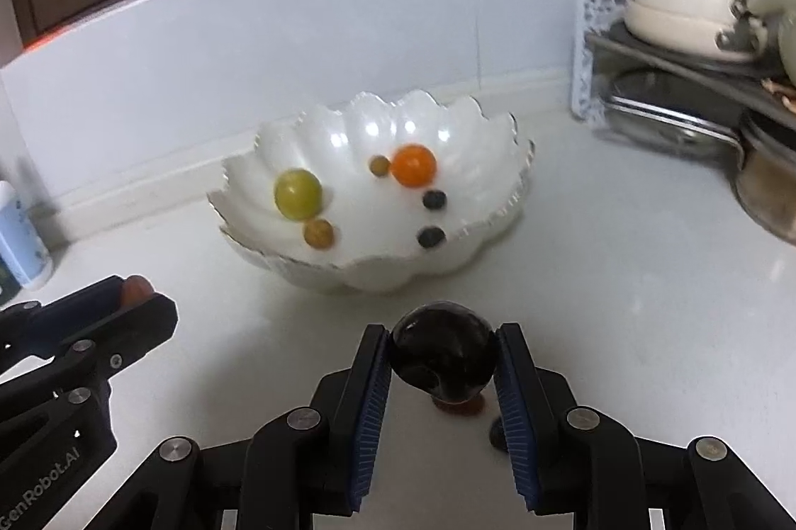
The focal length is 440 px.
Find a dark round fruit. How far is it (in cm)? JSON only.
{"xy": [444, 350], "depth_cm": 10.7}
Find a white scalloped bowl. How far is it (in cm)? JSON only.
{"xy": [484, 158], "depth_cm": 41.0}
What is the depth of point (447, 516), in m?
0.192
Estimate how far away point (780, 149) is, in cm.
29.8
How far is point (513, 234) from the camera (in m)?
0.376
